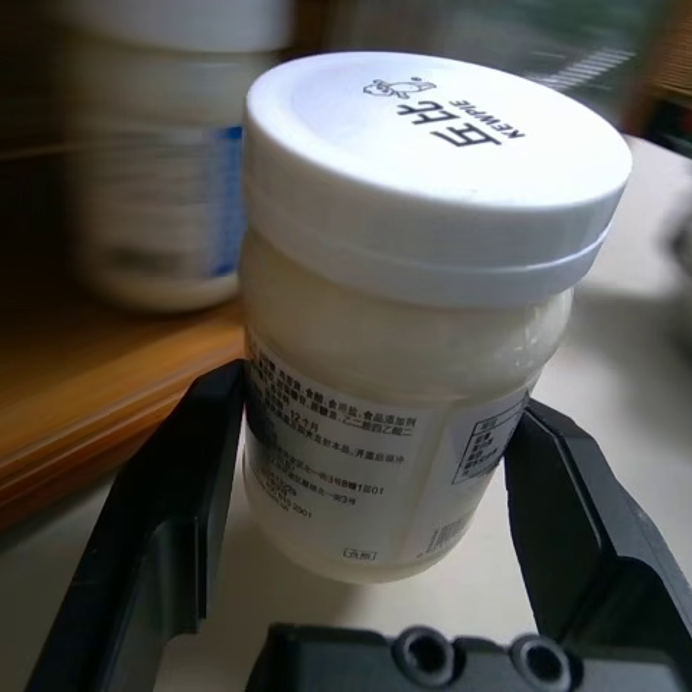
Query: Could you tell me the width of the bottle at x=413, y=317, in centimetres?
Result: 4.6 centimetres.
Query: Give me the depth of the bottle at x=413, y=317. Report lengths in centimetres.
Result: 7.0 centimetres.
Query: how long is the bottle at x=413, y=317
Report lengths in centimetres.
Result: 9.0 centimetres.
